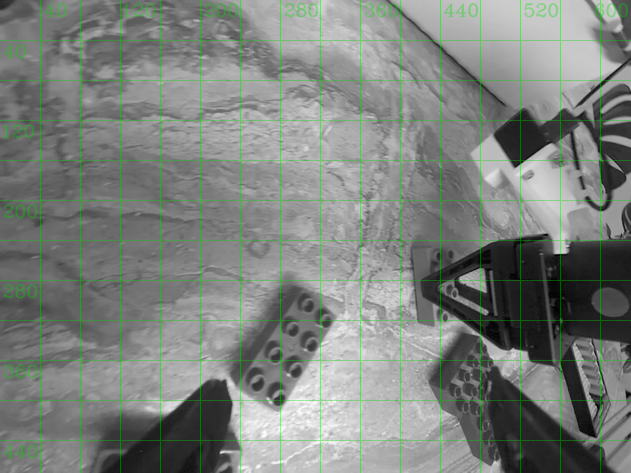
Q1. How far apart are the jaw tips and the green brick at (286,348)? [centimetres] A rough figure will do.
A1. Approximately 10 cm

